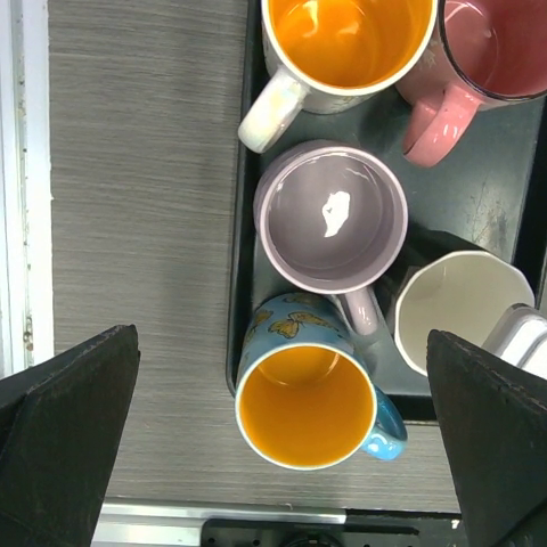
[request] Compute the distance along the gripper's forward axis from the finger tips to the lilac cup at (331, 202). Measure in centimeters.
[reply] 20.4 cm
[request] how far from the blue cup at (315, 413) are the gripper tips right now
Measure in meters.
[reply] 0.208 m
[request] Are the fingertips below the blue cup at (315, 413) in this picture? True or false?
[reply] false
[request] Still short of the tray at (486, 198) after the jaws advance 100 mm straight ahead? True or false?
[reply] true
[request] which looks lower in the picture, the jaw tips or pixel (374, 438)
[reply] pixel (374, 438)
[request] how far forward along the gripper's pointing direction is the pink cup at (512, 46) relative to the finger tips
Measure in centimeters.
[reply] 24.6 cm
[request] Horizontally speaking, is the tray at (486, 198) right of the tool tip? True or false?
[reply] true
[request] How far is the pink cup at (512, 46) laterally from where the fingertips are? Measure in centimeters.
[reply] right by 15.2 cm
